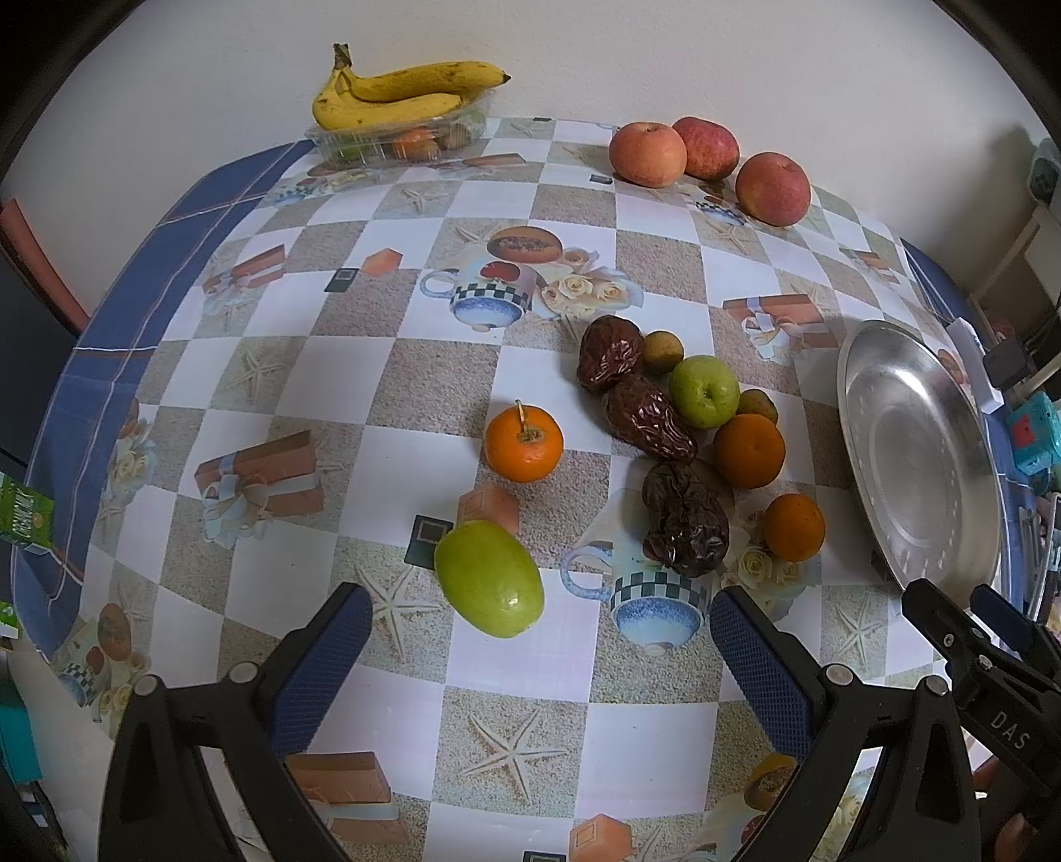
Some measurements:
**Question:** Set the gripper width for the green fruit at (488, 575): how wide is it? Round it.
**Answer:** approximately 5 centimeters

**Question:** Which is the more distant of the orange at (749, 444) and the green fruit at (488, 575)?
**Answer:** the orange

